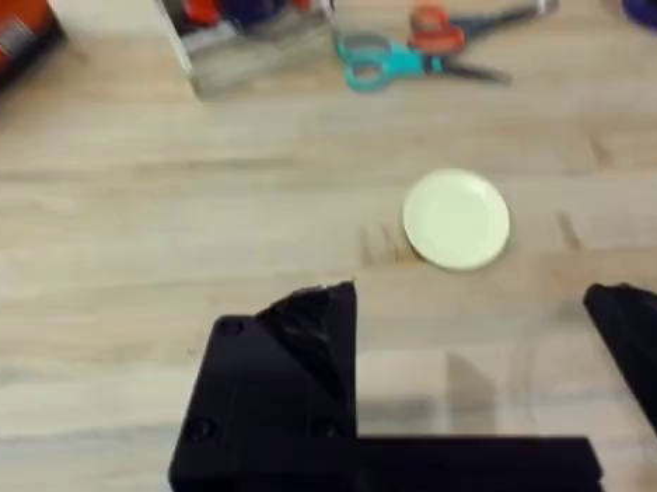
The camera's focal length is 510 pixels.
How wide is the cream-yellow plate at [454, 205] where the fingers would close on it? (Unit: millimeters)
114
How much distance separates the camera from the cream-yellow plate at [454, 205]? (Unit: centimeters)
55.6
